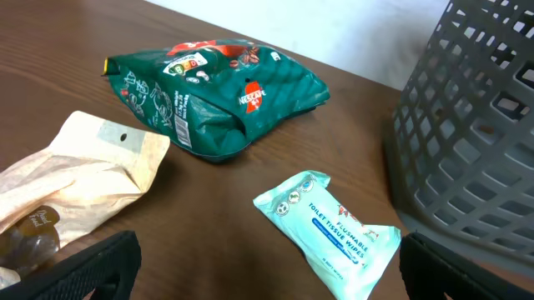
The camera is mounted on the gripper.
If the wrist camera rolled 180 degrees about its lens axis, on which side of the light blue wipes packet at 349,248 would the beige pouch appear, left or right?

Right.

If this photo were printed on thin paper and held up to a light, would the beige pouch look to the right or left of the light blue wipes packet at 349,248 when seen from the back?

Right.

